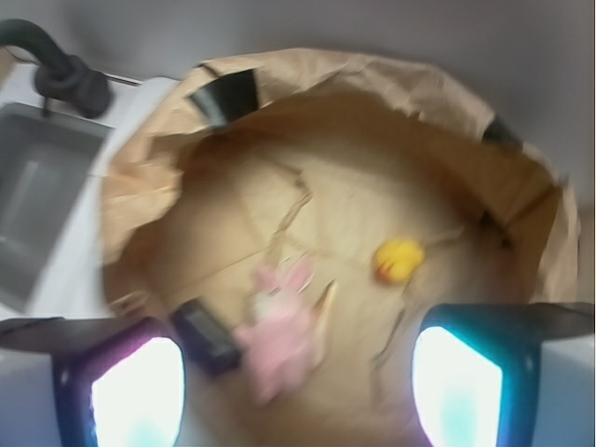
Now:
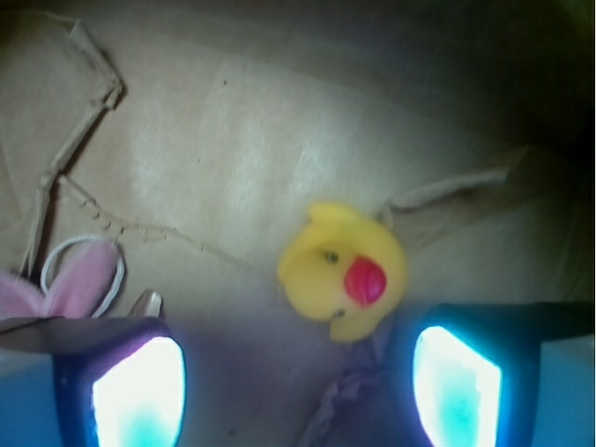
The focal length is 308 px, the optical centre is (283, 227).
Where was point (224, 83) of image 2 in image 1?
[352, 195]
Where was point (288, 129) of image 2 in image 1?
[378, 215]
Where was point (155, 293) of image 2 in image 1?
[328, 279]
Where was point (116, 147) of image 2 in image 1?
[308, 219]
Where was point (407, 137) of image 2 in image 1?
[423, 218]
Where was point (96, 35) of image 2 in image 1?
[294, 170]
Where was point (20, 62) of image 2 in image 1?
[255, 177]
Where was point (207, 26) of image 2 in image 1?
[343, 172]
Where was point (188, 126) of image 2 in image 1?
[338, 212]
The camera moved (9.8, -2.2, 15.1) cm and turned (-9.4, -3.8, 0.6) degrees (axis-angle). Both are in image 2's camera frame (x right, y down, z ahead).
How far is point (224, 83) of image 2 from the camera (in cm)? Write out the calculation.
Same point in image 1: (352, 195)
Lens distortion: small
Corrected for the turn = (352, 195) rotated by (9.4, 3.8, -0.6) degrees = (376, 141)
Disparity in x = 376 − 224 = 152 px
Pixels from centre = 376 − 283 = 93 px
Depth = (focal length × move right − pixels from centre × move ahead) ÷ disparity = (308 × 9.8 − 93 × 15.1) ÷ 152 = (3018.4 − 1404.3) ÷ 152 = 1614.1 ÷ 152 = 10.6 cm
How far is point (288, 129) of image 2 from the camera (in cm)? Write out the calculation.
Same point in image 1: (378, 215)
Lens distortion: small
Corrected for the turn = (378, 215) rotated by (9.4, 3.8, -0.6) degrees = (403, 162)
Disparity in x = 403 − 288 = 115 px
Pixels from centre = 403 − 283 = 120 px
Depth = (focal length × move right − pixels from centre × move ahead) ÷ disparity = (308 × 9.8 − 120 × 15.1) ÷ 115 = (3018.4 − 1812) ÷ 115 = 1206.4 ÷ 115 = 10.5 cm
